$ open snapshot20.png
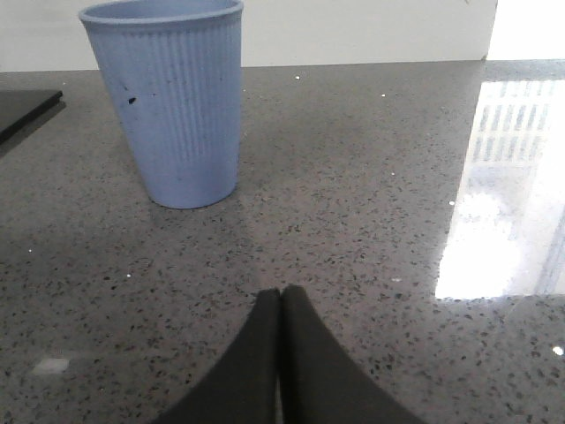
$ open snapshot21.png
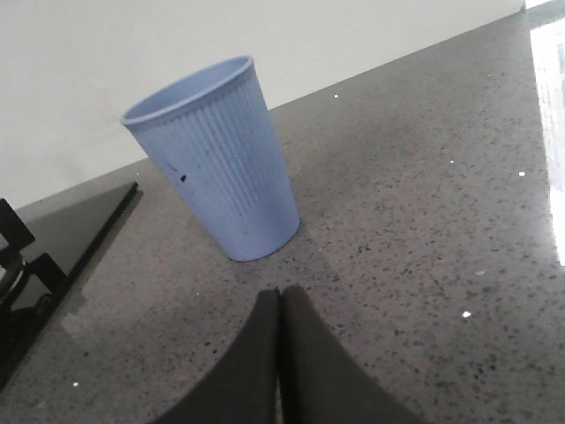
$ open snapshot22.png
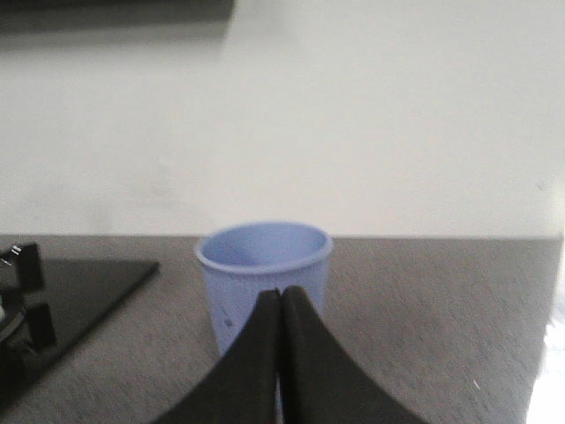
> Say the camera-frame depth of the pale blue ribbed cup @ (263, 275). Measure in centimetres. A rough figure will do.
23 centimetres
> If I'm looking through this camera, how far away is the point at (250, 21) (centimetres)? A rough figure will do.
52 centimetres
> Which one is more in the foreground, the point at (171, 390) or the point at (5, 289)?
The point at (171, 390)
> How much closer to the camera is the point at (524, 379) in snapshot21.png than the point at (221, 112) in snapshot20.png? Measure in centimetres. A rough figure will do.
9 centimetres
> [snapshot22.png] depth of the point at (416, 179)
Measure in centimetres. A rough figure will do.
53 centimetres
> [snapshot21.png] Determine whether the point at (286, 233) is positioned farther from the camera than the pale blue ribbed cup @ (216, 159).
Yes
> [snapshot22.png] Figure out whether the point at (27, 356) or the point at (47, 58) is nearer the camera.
The point at (27, 356)
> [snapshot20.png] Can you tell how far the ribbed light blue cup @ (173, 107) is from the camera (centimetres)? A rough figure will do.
22 centimetres
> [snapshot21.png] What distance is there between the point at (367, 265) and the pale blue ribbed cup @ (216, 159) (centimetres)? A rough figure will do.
10 centimetres
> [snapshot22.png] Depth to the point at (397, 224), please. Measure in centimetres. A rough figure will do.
55 centimetres
